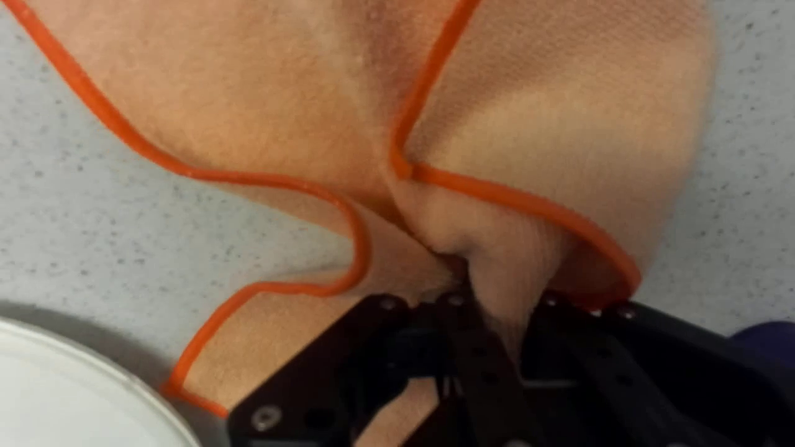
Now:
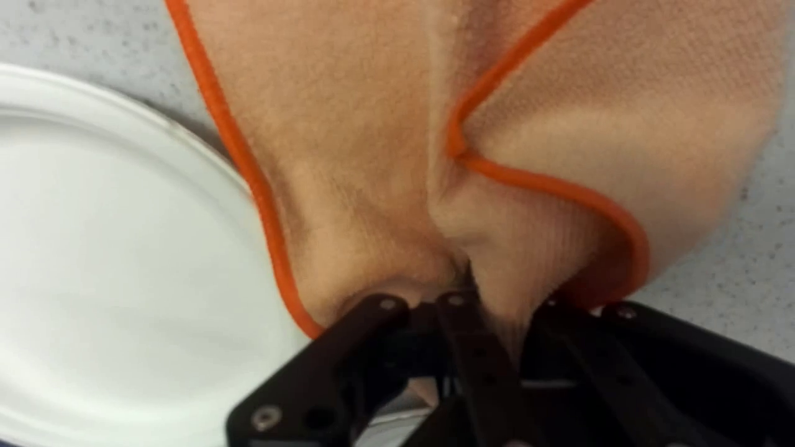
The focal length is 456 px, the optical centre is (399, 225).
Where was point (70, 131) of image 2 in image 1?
out of view
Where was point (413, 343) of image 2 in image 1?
on the gripper
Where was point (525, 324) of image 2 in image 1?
on the gripper
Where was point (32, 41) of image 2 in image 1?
out of view
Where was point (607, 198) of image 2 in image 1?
moved
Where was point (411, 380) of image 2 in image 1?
on the gripper
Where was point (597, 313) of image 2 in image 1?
on the gripper
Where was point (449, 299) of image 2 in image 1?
on the gripper
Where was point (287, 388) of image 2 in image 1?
on the gripper
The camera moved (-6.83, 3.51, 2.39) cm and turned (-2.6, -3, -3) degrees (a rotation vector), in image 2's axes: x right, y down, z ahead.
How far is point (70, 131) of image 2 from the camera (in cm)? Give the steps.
Match in image 1: out of view, so can't triangulate
Estimated depth ≈ 14.6 cm
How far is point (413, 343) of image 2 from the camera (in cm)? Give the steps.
Match in image 1: it moves with the camera, so can't triangulate
Estimated depth ≈ 11.6 cm
